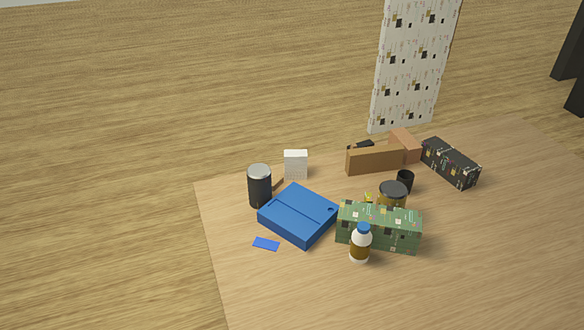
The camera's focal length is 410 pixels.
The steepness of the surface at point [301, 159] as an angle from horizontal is 88 degrees.
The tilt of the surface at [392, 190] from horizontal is 0 degrees.
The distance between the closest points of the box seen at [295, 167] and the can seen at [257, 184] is 8.4 centimeters.
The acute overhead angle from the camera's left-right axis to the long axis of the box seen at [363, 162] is 12 degrees.
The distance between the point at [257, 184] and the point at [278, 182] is 13.7 centimeters.
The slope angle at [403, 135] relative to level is 0 degrees.
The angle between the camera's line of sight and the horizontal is 39 degrees.
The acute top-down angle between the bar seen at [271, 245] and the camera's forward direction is 72 degrees.
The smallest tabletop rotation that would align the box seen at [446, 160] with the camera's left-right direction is 61 degrees.
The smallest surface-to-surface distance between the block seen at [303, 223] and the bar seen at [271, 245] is 1.7 centimeters.
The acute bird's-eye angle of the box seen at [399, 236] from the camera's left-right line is 13 degrees.
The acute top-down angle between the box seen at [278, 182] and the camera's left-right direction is 56 degrees.
